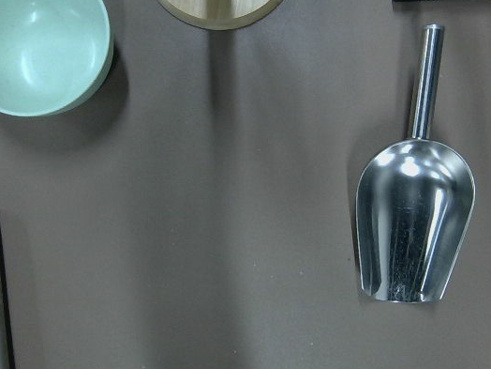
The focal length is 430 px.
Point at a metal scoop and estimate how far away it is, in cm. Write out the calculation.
Pixel: (415, 194)
Endpoints: (379, 153), (473, 182)
Span in pixels = √((473 − 379)² + (182 − 153)²) = 98 px
Physical span ≈ 7.9 cm
Depth = focal length × physical span / span in pixels = 430 × 7.9 / 98 = 34.7 cm
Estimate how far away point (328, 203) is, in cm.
39.8
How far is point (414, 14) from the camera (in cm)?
40.6
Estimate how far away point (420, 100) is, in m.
0.356
